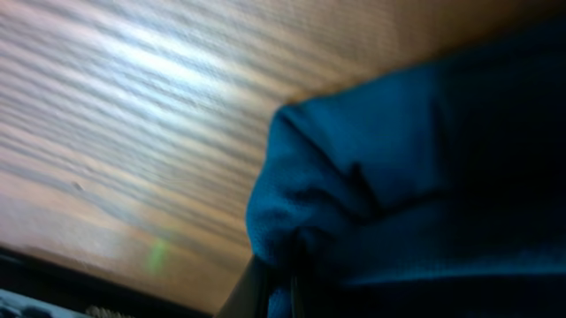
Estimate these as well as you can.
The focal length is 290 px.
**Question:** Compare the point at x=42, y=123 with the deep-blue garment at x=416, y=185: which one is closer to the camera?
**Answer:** The deep-blue garment at x=416, y=185 is closer to the camera.

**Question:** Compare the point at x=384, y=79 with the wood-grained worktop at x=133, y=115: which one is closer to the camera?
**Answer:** The point at x=384, y=79 is closer to the camera.

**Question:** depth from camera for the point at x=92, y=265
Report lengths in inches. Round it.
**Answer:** Estimated at 8 in.

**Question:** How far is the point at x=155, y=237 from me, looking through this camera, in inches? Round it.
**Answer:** Roughly 7 in.

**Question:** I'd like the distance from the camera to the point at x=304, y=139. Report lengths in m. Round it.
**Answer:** That's 0.10 m.

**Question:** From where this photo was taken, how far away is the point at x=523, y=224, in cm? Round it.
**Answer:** Close to 9 cm.

